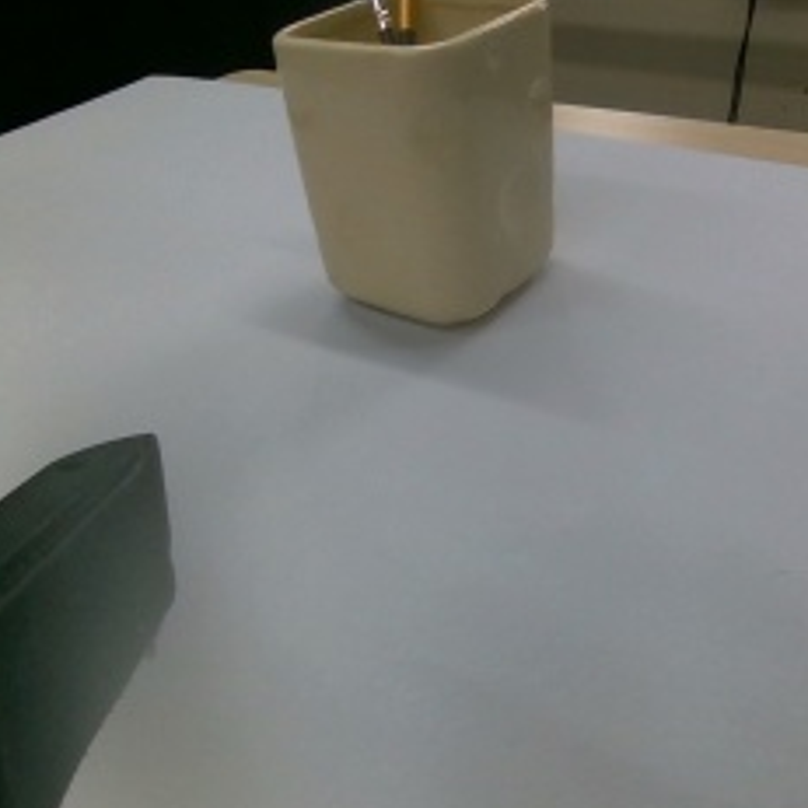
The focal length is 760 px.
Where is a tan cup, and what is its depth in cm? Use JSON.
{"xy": [417, 120], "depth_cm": 25.0}
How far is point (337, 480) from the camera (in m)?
0.250
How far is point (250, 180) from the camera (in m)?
0.459
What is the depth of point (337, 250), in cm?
31.1
